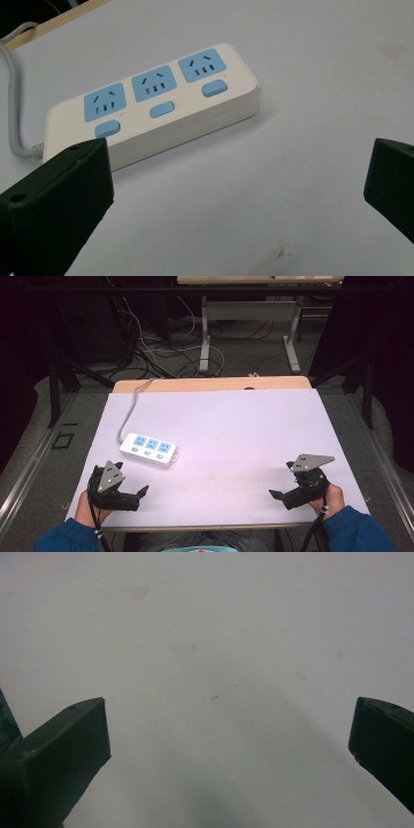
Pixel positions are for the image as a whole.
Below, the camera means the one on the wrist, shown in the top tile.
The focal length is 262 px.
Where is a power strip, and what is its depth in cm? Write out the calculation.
Position in the image: (152, 102)
Edges: (43, 153), (253, 74)
Apparent size = √((253 − 43)² + (153 − 74)²) = 224 px
Physical size ≈ 16.4 cm
Depth = focal length × physical size / apparent size = 262 × 16.4 / 224 = 19.2 cm
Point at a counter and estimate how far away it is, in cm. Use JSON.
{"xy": [326, 73], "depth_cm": 22.6}
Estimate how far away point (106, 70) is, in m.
0.29
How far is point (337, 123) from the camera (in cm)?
19.4
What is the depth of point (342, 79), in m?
0.22
